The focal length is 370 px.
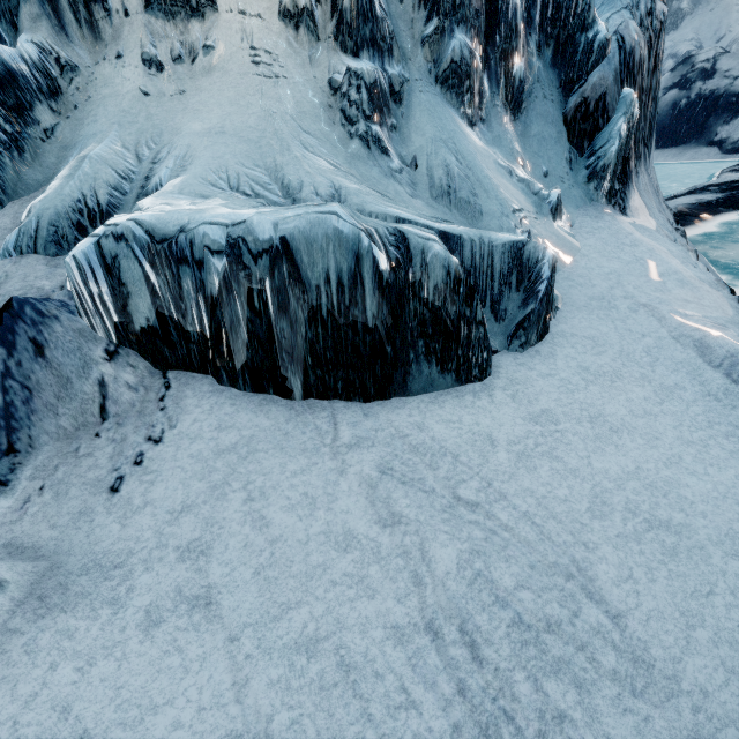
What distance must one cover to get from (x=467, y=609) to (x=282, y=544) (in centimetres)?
118

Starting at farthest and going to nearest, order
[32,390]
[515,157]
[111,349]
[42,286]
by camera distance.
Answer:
[515,157], [42,286], [111,349], [32,390]

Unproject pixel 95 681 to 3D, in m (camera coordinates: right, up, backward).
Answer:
(-1.33, -1.52, -1.80)

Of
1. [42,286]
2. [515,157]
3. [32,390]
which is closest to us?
[32,390]

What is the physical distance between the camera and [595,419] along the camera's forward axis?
3.40 metres

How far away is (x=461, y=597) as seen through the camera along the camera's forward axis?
223cm

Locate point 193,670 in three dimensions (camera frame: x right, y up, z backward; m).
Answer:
(-0.90, -1.53, -1.88)

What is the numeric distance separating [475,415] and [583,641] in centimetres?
164

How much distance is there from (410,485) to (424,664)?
3.35 ft

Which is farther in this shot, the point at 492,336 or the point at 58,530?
the point at 492,336

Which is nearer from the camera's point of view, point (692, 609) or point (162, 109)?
point (692, 609)

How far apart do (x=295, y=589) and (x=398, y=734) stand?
2.77 ft

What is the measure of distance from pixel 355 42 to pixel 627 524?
20.8 feet

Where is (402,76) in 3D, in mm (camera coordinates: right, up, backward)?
(488, 4345, -5484)

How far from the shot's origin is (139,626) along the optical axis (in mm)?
1974

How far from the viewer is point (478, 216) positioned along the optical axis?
5.31 m

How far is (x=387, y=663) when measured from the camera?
1.98 meters

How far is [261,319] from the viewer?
8.75ft

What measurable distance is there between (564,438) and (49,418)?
3.95m

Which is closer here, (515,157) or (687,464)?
(687,464)

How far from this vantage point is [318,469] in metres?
2.67

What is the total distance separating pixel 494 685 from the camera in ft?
6.43

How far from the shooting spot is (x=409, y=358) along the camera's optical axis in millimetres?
3139
